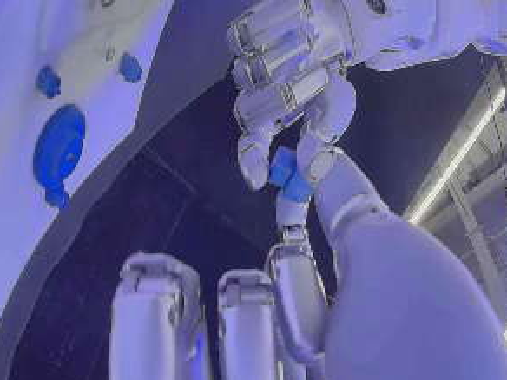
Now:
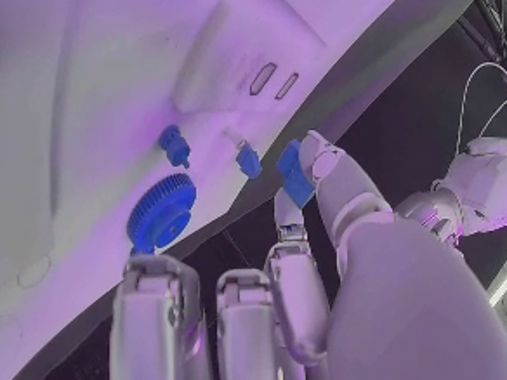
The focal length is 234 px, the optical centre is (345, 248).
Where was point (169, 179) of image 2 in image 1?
[55, 114]
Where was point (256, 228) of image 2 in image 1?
[187, 140]
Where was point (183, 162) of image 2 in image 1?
[56, 91]
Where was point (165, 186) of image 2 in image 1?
[53, 121]
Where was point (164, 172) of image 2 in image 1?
[50, 110]
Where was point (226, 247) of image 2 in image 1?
[162, 170]
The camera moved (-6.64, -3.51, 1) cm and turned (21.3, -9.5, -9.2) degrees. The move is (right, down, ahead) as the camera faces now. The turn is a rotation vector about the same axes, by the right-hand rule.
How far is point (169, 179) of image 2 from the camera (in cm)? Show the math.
Same point in image 1: (55, 114)
Lens distortion: too large to triangulate
Depth by eye ≈ 13.8 cm
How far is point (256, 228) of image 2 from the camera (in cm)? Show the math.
Same point in image 1: (187, 140)
Lens distortion: too large to triangulate
Depth by eye ≈ 85.1 cm
